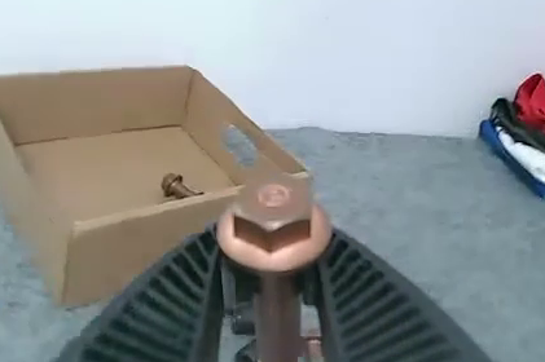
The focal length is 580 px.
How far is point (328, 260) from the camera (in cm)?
10.7
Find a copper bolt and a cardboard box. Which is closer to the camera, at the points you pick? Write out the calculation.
Copper bolt: at (273, 310), depth ≈ 12.0 cm
Cardboard box: at (109, 246), depth ≈ 35.1 cm
Depths: 12.0 < 35.1
Closer: copper bolt
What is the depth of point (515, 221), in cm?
62.8
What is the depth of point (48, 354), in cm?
33.2
